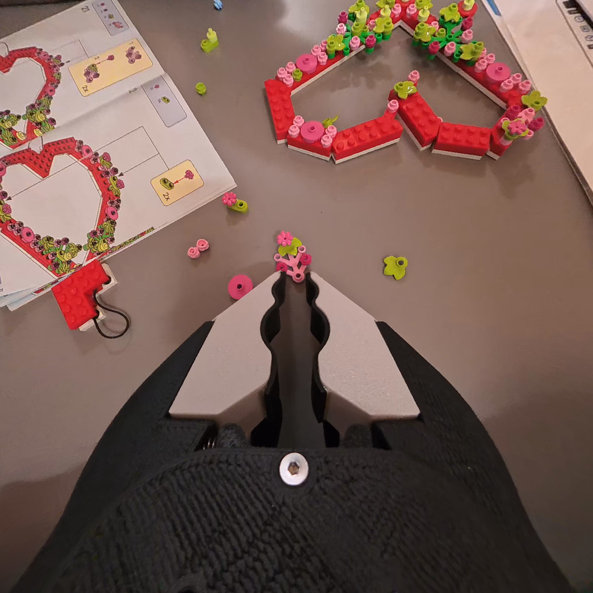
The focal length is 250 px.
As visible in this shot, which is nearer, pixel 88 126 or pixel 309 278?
pixel 309 278

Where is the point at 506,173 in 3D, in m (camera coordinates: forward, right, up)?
(0.168, 0.142, 0.083)

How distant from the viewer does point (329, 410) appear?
7.2cm

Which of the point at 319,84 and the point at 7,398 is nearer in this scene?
the point at 7,398

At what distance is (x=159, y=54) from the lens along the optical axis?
21.0cm

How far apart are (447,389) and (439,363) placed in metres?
0.08

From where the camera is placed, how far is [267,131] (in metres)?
0.19

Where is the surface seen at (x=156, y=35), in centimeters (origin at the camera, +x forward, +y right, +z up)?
(21.5, -12.2, 22.6)

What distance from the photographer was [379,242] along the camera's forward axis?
162mm

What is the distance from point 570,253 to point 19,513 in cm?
35.2

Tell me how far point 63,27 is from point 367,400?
0.38m

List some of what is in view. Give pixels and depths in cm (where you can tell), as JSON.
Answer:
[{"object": "open instruction booklet", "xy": [135, 135], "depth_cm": 18.4}, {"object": "lime leaf", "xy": [395, 267], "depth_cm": 15.4}, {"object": "magenta disc", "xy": [239, 286], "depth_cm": 15.9}, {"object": "black cord", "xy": [128, 322]}]

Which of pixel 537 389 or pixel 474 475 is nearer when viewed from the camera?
pixel 474 475

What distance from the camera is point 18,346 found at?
0.16 m

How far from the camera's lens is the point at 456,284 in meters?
0.15

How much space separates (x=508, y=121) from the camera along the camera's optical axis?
0.16 m

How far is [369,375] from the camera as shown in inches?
2.93

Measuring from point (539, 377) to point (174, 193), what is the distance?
0.26 m
